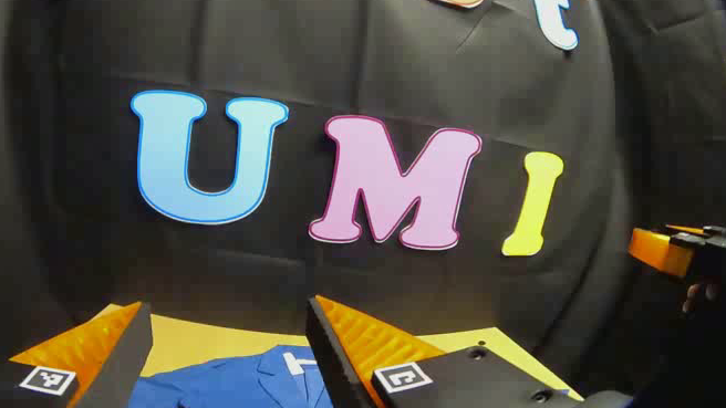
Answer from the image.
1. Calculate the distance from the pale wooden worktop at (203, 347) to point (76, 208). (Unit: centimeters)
48.2
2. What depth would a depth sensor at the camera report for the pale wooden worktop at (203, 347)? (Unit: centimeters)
68.2
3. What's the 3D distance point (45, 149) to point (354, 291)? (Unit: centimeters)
83.5
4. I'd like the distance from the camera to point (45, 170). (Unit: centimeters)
57.8
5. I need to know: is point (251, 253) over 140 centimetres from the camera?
No
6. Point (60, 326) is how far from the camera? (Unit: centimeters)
65.4
